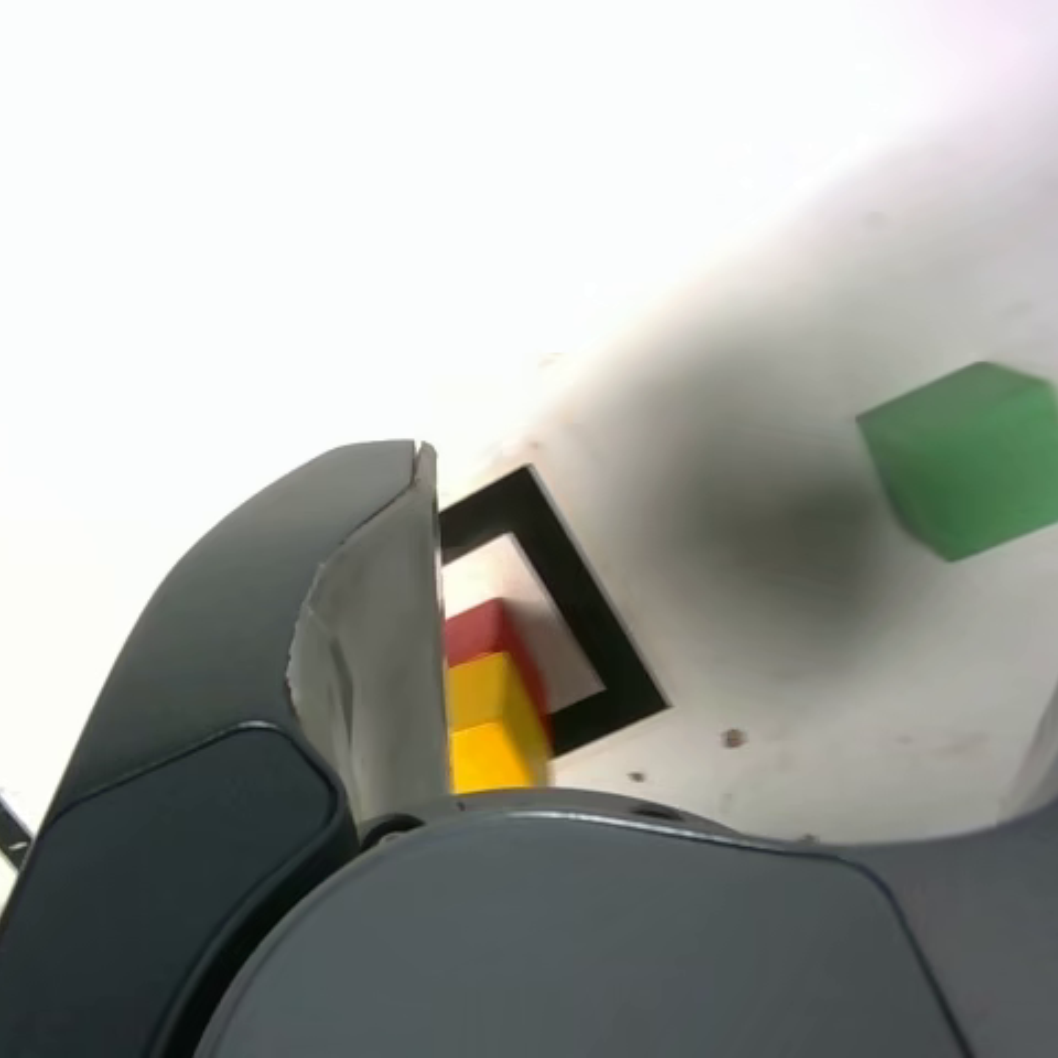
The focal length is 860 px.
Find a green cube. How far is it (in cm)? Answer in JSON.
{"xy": [973, 450], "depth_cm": 23.2}
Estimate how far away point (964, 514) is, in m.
0.24
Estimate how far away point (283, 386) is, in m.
0.29
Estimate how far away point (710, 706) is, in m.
0.31
